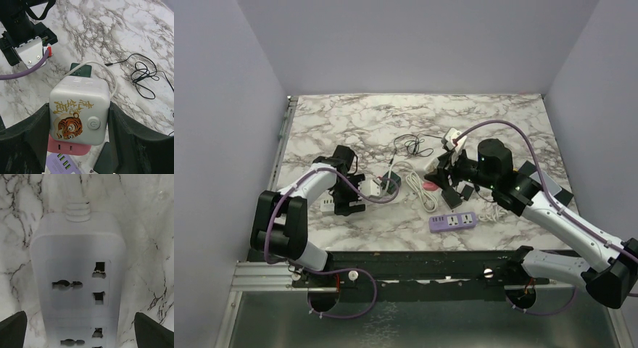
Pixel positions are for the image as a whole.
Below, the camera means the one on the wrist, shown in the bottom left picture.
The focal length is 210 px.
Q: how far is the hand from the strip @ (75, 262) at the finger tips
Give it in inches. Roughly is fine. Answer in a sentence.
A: The strip @ (75, 262) is 2 in away.
